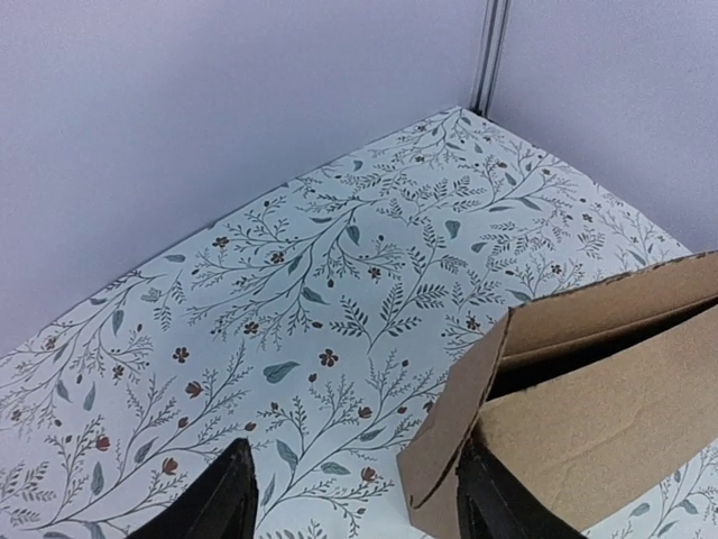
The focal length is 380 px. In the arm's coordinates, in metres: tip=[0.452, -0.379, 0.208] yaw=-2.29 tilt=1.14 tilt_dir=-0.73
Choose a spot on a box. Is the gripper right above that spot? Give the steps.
Box: pixel (587, 390)
Where the gripper would land: (349, 510)
Error right in the image ~ 0.088 m
Error up in the image ~ 0.023 m
Image right, in the arm's axes = (cos(yaw), sin(yaw)) = (cos(-2.29), sin(-2.29)) = (-0.659, -0.752)
Image up, in the arm's axes = (-sin(yaw), cos(yaw)) = (0.752, -0.659)
Move = error right * image right + error up * image up = 0.088 * (-0.659, -0.752) + 0.023 * (0.752, -0.659) = (-0.041, -0.081) m
Target = tip + move = (0.452, -0.379) + (-0.041, -0.081) = (0.411, -0.460) m
Distance to move = sqrt((-0.041)**2 + (-0.081)**2) = 0.091 m
Lined up (within 0.02 m)? 0.091 >= 0.02, so no
